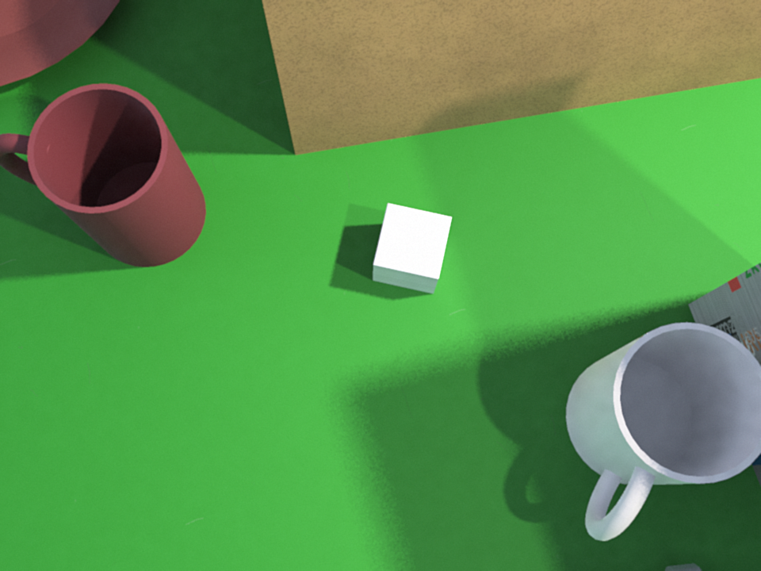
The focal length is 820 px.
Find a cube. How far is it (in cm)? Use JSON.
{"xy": [411, 248], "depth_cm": 45.6}
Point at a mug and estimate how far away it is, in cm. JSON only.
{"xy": [667, 415], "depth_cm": 46.8}
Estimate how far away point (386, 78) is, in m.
0.43
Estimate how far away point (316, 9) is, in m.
0.36
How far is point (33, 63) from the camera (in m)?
0.50
